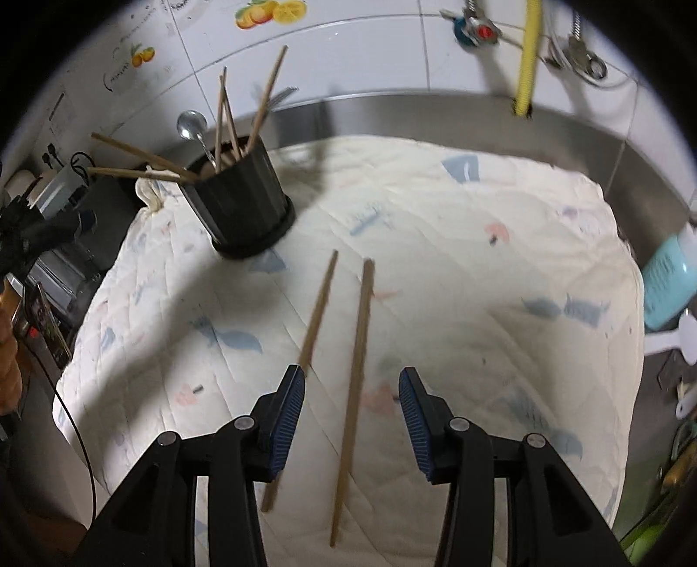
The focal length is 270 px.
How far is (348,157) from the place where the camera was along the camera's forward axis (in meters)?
0.323

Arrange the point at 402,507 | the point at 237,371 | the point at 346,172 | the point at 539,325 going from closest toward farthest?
the point at 402,507 → the point at 539,325 → the point at 237,371 → the point at 346,172

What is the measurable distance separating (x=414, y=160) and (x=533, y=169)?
0.161 m

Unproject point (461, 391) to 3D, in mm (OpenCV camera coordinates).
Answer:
(80, 65, 172)

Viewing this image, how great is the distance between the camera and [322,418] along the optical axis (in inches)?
7.15

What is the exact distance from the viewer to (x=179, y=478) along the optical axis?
0.051m

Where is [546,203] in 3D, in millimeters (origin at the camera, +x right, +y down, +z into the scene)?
(239, -118, 246)

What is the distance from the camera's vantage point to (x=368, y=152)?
31.1 cm

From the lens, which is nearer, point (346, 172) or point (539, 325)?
point (539, 325)

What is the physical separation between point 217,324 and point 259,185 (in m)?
0.148

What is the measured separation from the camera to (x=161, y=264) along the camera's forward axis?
1.076 feet

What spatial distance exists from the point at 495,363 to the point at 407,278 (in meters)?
0.106

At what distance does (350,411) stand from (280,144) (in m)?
0.362

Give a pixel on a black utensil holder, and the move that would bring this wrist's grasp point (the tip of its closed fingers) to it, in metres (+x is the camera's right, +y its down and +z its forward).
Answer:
[244,205], offset (-0.109, -0.133, 0.116)

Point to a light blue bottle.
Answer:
[667,284]

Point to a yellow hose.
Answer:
(529, 57)

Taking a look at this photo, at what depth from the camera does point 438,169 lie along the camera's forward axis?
28.8cm

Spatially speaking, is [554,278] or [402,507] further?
[554,278]

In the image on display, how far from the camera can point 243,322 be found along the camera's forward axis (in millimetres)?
243

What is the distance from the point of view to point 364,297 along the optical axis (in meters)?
0.233

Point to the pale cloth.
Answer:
(479,244)
